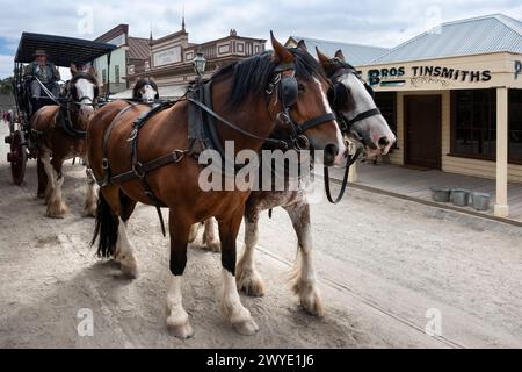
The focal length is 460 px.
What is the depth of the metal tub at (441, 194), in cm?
818.4
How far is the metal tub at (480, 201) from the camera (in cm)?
761.7
